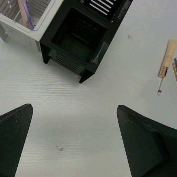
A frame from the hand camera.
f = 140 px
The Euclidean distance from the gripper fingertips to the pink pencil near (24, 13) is 9.0 in.
